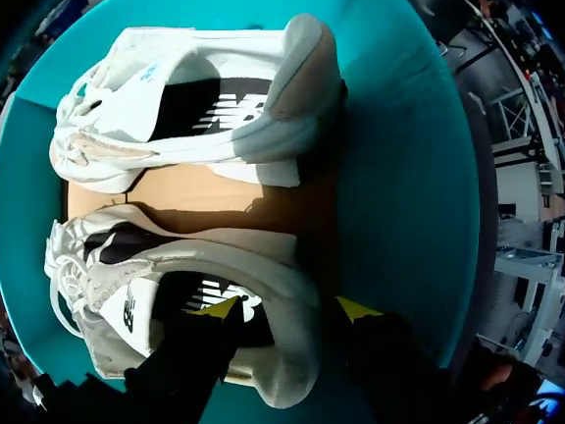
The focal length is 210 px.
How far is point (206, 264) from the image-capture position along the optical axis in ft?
0.270

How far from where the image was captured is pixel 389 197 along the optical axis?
0.323 feet

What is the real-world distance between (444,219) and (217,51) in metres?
0.151

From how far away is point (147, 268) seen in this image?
0.082 m

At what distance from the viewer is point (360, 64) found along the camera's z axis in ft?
0.358

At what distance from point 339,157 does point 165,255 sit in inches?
6.05

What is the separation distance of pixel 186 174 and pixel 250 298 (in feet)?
0.398

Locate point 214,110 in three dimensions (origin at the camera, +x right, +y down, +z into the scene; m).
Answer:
(-0.048, -0.072, 0.128)

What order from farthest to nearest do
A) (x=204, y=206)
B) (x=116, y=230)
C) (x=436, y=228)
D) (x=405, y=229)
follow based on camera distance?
(x=204, y=206)
(x=116, y=230)
(x=405, y=229)
(x=436, y=228)

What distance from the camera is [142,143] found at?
80 mm

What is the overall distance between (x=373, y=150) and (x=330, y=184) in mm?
69

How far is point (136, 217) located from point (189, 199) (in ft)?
0.171

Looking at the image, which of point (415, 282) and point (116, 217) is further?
point (116, 217)

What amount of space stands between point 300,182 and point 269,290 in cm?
11.6

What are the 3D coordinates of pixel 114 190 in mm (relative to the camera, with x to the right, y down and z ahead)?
(-168, -24, 155)

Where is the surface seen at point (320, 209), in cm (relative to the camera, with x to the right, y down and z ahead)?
(3.3, -0.2, 18.0)

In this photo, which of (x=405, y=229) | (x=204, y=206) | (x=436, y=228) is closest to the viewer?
(x=436, y=228)

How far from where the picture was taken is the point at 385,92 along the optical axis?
0.294 ft

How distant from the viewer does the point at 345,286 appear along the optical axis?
0.163 m

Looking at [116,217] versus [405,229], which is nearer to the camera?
[405,229]

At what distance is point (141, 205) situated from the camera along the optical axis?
170 mm

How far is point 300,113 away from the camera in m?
0.079

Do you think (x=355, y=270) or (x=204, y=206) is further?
(x=204, y=206)
